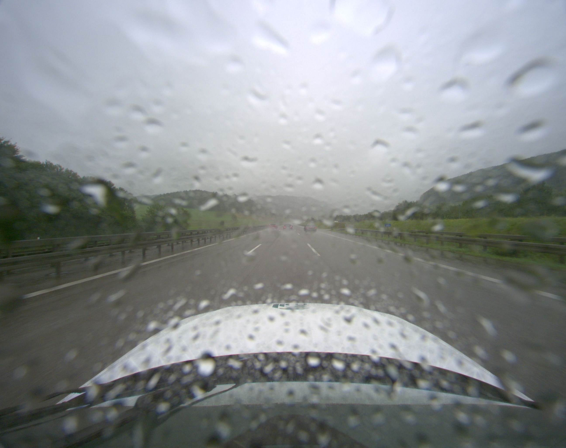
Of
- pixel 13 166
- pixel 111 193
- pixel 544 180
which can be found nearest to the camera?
pixel 13 166

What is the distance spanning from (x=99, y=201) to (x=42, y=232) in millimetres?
15889

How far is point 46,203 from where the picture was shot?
2686 cm

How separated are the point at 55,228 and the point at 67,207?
2.94 metres

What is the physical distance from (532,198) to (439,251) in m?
47.5

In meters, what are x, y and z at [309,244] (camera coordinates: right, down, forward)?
(1.61, 1.52, 14.96)

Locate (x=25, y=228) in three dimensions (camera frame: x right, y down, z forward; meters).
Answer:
(-30.08, 0.68, 24.37)

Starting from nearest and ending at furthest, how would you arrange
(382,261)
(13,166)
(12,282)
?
1. (12,282)
2. (382,261)
3. (13,166)

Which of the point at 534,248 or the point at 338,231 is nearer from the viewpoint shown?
the point at 534,248

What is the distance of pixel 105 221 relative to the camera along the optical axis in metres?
35.5

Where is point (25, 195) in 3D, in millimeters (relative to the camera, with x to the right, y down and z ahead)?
(-29317, -3034, 23730)

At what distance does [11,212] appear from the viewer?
23.8 m

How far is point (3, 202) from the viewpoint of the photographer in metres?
22.3

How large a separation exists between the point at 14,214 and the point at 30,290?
98.8 ft

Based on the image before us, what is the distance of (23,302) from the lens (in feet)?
14.2

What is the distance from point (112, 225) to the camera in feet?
120

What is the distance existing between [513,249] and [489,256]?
839mm

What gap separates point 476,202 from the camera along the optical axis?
1718 inches

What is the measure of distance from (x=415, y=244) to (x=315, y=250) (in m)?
7.29

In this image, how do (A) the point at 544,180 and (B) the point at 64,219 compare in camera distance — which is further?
(A) the point at 544,180

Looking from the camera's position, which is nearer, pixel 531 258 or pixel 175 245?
pixel 531 258

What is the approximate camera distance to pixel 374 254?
1929cm

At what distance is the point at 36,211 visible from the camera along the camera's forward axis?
83.8 ft
